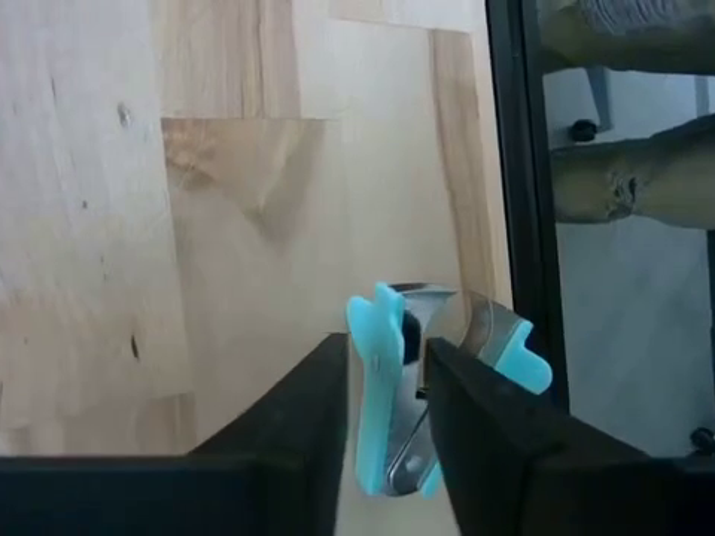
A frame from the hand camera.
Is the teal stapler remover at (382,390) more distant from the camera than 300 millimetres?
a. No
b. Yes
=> a. No
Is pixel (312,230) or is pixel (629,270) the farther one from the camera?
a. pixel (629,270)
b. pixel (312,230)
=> a. pixel (629,270)
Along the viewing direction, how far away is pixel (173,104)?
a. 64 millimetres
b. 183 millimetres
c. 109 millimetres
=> c. 109 millimetres
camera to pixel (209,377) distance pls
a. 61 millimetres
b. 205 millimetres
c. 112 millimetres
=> c. 112 millimetres
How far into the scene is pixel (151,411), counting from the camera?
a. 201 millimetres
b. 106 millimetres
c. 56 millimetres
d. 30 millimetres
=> b. 106 millimetres
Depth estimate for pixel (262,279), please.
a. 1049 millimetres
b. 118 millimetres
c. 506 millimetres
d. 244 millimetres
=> b. 118 millimetres
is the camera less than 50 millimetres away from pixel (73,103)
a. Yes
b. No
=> b. No
